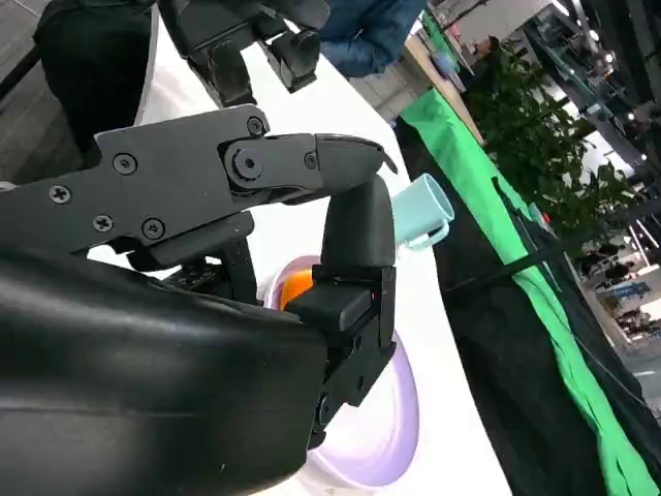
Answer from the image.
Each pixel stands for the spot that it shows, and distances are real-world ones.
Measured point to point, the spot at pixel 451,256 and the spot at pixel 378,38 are 499 mm apart.
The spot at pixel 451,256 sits 879 mm from the camera.
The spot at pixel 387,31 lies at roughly 856 mm from the camera.
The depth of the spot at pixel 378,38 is 866 mm.
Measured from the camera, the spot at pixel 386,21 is 841 mm away.
